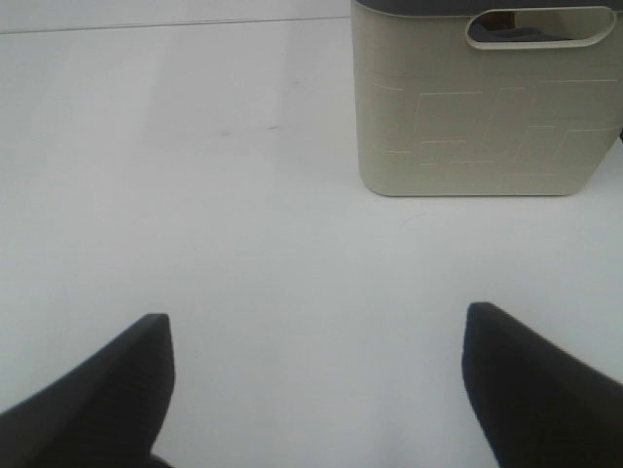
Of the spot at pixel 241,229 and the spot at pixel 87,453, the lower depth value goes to the spot at pixel 87,453.
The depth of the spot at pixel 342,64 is 612 mm.
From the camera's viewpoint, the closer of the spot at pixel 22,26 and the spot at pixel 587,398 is the spot at pixel 587,398.
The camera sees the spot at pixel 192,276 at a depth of 425 mm.
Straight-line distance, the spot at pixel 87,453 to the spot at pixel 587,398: 79 mm.
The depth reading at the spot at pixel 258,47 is 647 mm.
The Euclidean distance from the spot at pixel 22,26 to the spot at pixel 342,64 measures 475 mm.
